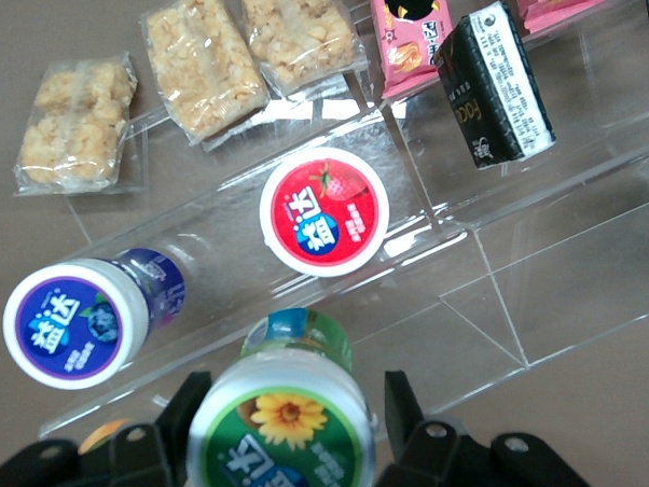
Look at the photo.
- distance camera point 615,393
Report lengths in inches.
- Roughly 14.1 in
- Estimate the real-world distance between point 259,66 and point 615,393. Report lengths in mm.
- Roughly 403 mm
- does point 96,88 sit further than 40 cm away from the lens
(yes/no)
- No
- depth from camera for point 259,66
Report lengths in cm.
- Roughly 30.2 cm
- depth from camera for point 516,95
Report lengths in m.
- Roughly 0.198 m
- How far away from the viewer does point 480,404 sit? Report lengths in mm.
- Roughly 359 mm
